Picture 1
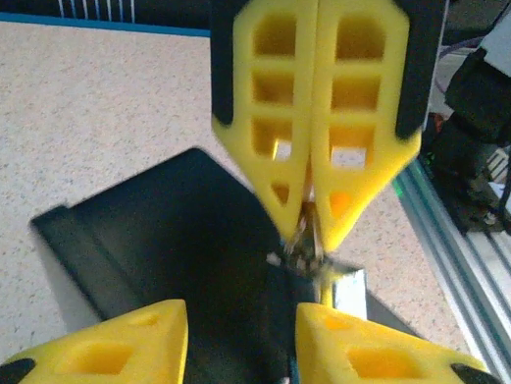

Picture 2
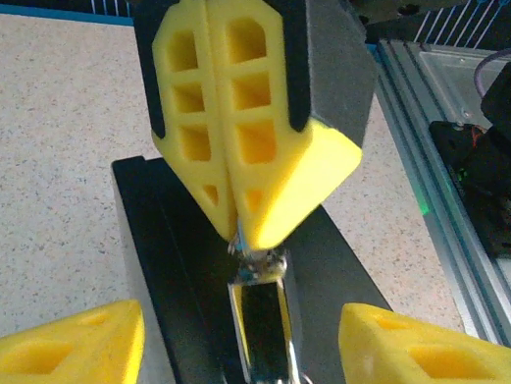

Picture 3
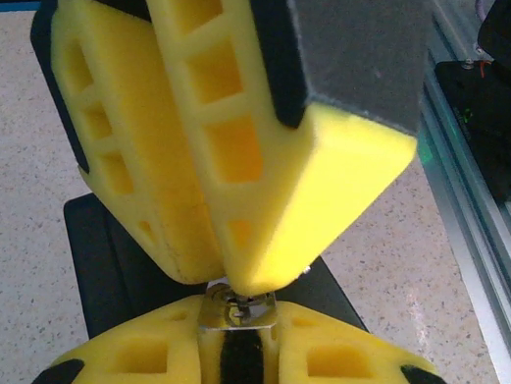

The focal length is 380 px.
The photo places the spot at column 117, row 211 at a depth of 8.6 centimeters.
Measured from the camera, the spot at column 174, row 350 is 6.8 centimeters away.
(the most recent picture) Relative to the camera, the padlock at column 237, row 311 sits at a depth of 7.4 centimeters.
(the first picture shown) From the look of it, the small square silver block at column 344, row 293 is 10.0 centimeters from the camera.
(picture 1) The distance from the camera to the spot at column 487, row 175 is 47.0 centimeters.
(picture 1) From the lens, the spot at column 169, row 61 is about 54.3 centimeters away.
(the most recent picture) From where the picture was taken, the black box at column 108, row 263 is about 13.1 centimeters away.
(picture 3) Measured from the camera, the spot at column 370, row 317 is 30.2 centimeters away.
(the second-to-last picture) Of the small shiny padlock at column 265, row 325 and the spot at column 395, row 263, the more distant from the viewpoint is the spot at column 395, row 263.
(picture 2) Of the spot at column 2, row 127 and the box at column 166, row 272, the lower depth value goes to the box at column 166, row 272.
